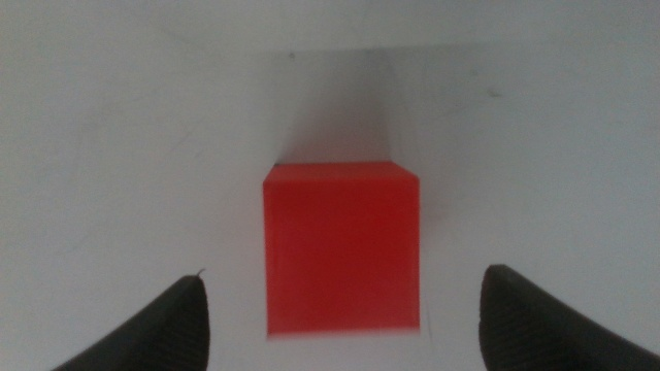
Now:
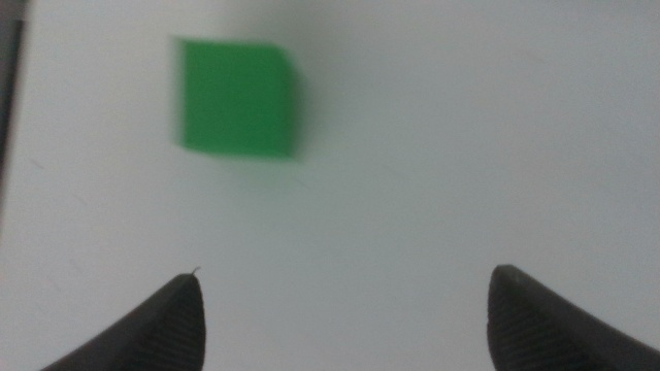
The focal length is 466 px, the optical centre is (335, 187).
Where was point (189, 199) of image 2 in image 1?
out of view
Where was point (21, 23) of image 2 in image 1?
out of view
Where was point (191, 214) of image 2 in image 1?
out of view
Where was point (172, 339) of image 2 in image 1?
on the gripper
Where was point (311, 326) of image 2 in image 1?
out of view
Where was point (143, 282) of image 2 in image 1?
out of view
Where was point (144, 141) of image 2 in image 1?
out of view
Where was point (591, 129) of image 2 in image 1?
out of view
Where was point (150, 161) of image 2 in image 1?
out of view
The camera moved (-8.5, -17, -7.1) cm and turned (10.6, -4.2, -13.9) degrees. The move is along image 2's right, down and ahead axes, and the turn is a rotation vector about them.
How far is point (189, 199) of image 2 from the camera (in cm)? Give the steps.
Match in image 1: out of view, so can't triangulate
Depth ≈ 26.4 cm
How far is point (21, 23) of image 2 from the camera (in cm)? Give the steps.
Match in image 1: out of view, so can't triangulate
Depth ≈ 27.3 cm
